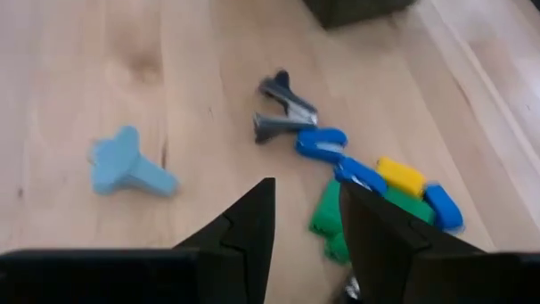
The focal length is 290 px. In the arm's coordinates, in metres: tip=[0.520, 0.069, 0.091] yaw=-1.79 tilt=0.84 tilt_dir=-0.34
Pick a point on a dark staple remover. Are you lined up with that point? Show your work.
Dark staple remover: pixel (290, 123)
Where the gripper would land if lowered vertically: (278, 237)
Gap right in the image ≈ 0.005 m
Gap up in the image ≈ 0.081 m
Image right, in the arm's axes = (cos(yaw), sin(yaw)) = (cos(-1.79), sin(-1.79)) = (-0.217, -0.976)
Image up, in the arm's axes = (-sin(yaw), cos(yaw)) = (0.976, -0.217)
Move = gap right · image right + gap up · image up = 0.005 · (-0.217, -0.976) + 0.081 · (0.976, -0.217) = (0.078, -0.022) m
Goal = tip + move = (0.520, 0.069) + (0.078, -0.022) = (0.598, 0.047) m
Length of the move = √(0.078² + (-0.022)²) = 0.081 m
Lined up (within 0.02 m)? 0.081 ≥ 0.02, so no
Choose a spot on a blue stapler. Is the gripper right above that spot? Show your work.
Blue stapler: pixel (322, 143)
Where the gripper would land if lowered vertically: (278, 237)
Gap right in the image ≈ 0.031 m
Gap up in the image ≈ 0.068 m
Image right, in the arm's axes = (cos(yaw), sin(yaw)) = (cos(-1.79), sin(-1.79)) = (-0.217, -0.976)
Image up, in the arm's axes = (-sin(yaw), cos(yaw)) = (0.976, -0.217)
Move = gap right · image right + gap up · image up = 0.031 · (-0.217, -0.976) + 0.068 · (0.976, -0.217) = (0.060, -0.045) m
Goal = tip + move = (0.520, 0.069) + (0.060, -0.045) = (0.580, 0.024) m
Length of the move = √(0.060² + (-0.045)²) = 0.075 m
Lined up (within 0.02 m)? 0.075 ≥ 0.02, so no
